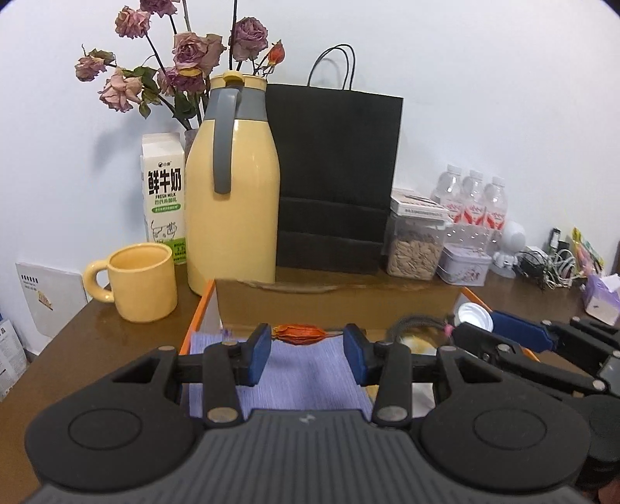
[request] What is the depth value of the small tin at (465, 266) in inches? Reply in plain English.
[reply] Depth: 20.1 inches.
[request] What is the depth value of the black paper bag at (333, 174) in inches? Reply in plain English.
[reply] Depth: 18.8 inches.
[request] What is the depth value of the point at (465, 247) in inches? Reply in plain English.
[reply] Depth: 21.8 inches.
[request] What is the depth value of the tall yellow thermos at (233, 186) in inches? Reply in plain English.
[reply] Depth: 13.3 inches.
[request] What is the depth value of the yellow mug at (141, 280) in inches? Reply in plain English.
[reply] Depth: 12.1 inches.
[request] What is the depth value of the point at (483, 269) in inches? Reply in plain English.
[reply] Depth: 20.4 inches.
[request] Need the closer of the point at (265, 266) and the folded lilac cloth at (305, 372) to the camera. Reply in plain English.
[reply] The folded lilac cloth at (305, 372) is the nearer one.
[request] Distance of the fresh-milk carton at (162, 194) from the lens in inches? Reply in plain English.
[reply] Around 16.9 inches.
